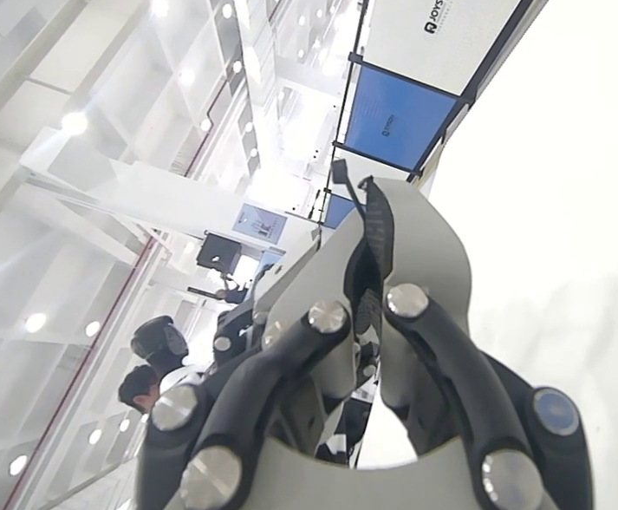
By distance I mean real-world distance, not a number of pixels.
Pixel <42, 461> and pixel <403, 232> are 810.0 centimetres apart.
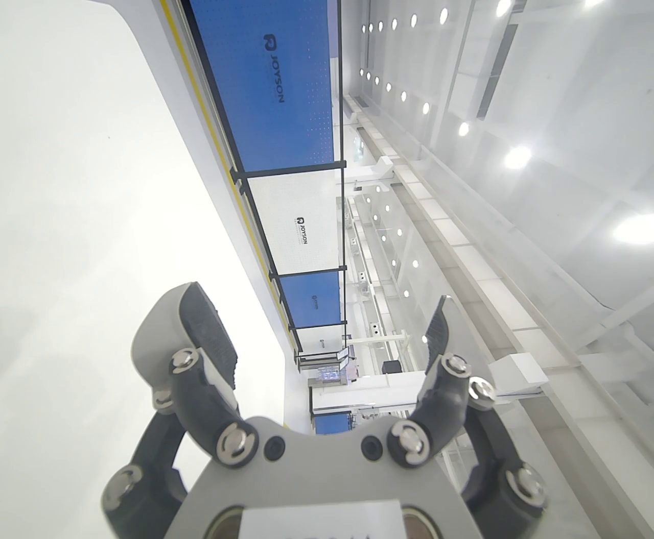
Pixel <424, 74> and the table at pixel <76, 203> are 598.5 centimetres apart.
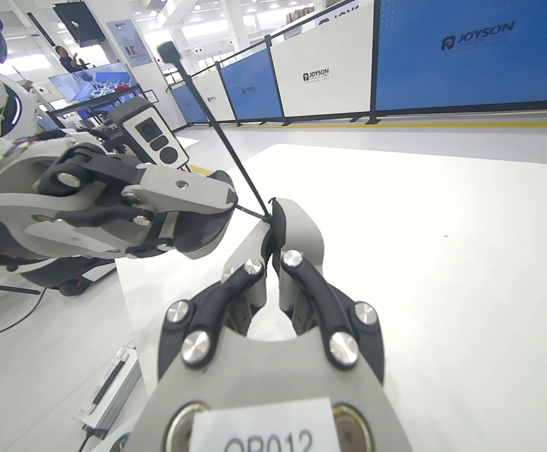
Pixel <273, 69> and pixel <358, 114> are 133.4 centimetres apart.
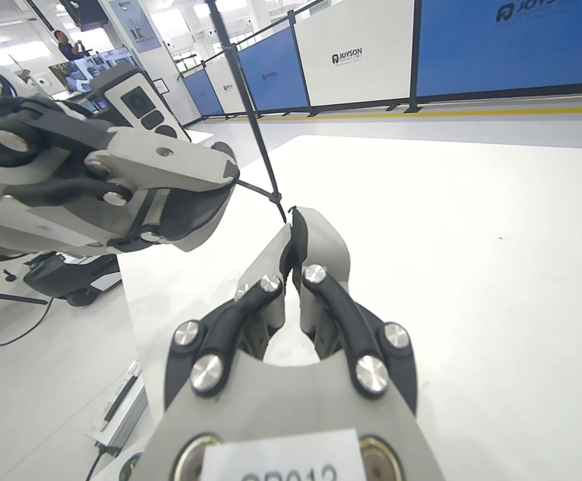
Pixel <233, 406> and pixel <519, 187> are 39.1 centimetres apart.
